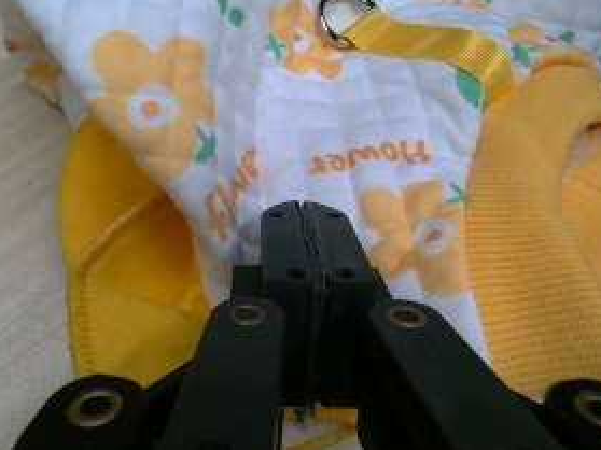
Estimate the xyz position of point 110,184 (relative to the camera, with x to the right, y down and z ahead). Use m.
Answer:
(-0.041, -0.009, 0.098)

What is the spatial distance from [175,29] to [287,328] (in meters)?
0.065

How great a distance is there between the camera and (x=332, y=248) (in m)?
0.086

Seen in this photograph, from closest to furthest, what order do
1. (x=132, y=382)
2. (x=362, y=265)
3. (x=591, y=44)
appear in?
(x=132, y=382), (x=362, y=265), (x=591, y=44)

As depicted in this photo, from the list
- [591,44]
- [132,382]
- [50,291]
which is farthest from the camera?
[591,44]

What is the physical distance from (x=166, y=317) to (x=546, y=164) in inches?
3.88

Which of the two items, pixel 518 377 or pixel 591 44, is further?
pixel 591 44

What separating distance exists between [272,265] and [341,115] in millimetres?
54

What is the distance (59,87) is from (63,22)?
0.038 metres

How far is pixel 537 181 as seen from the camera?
10.8 cm

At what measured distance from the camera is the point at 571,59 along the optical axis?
146 mm

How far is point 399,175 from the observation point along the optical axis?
0.343ft

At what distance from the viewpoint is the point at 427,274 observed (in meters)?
0.095

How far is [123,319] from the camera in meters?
0.090

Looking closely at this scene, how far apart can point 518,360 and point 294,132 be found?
0.069 metres

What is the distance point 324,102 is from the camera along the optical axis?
0.407 ft

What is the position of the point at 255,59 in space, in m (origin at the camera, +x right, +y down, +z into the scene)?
(-0.013, -0.045, 0.127)

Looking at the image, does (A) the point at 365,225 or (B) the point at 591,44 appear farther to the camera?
(B) the point at 591,44

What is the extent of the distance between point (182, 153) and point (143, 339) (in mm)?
37

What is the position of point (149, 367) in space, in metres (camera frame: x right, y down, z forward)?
(-0.029, 0.027, 0.087)

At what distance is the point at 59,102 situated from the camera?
0.129 m

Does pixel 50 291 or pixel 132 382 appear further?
pixel 50 291

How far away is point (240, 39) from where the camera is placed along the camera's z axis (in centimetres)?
11.7
